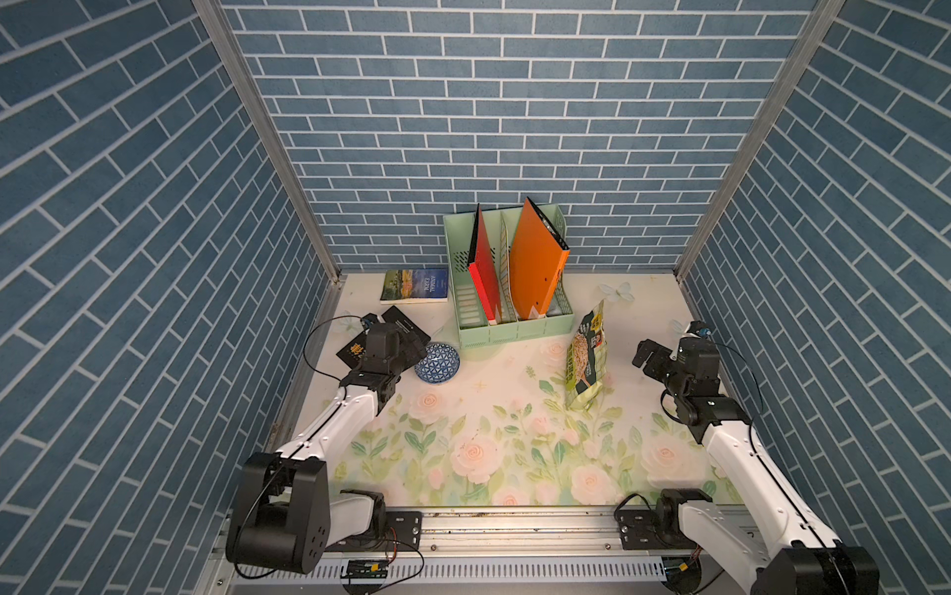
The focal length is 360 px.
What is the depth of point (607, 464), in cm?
84.3
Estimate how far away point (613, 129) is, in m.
0.90
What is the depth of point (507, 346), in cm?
104.5
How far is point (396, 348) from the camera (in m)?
0.71
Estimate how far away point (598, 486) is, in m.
0.81
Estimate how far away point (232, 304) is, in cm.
78.0
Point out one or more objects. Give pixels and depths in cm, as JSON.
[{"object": "landscape cover book", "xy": [400, 286], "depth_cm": 118.0}]
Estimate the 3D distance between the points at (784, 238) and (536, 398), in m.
0.69
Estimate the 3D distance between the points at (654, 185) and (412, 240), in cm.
73.8
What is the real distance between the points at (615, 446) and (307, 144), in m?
1.07
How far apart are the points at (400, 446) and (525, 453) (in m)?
0.30
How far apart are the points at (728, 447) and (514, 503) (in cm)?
45.5
